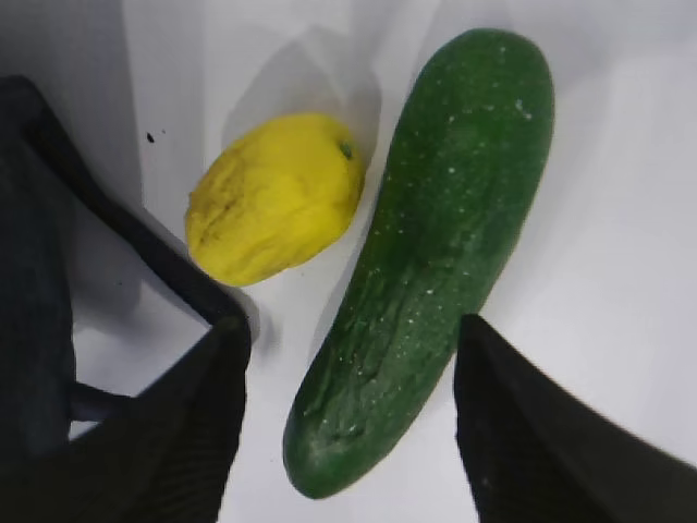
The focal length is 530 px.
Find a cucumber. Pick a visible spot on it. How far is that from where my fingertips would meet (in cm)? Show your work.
Where the fingertips would meet: pixel (345, 353), depth ≈ 12.1 cm
Cucumber: pixel (473, 135), depth ≈ 16.3 cm
Ahead = object depth - fingertip depth = 16.3 - 12.1 = 4.2 cm
Right of the fingertips ≈ 3.8 cm
Down from the fingertips ≈ -5.8 cm
Total distance = √(ahead² + right² + down²) = √(4.2² + 3.8² + (-5.8)²) = 8.1 cm
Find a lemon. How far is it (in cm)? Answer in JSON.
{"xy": [277, 198], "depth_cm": 19.5}
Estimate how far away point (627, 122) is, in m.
0.180
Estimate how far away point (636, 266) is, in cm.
19.0
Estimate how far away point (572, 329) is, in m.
0.205
